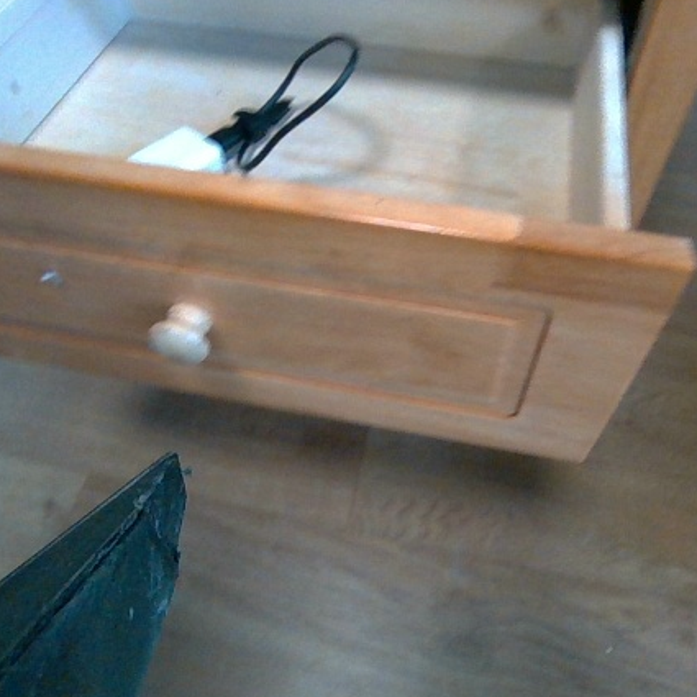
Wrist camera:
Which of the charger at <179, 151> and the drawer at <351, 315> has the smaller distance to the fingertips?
The drawer.

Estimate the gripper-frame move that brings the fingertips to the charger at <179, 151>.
Left: 12.8 cm, down: 3.3 cm, forward: 29.9 cm.

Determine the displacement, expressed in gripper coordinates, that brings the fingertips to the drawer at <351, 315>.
Left: 2.1 cm, down: 5.6 cm, forward: 14.7 cm.

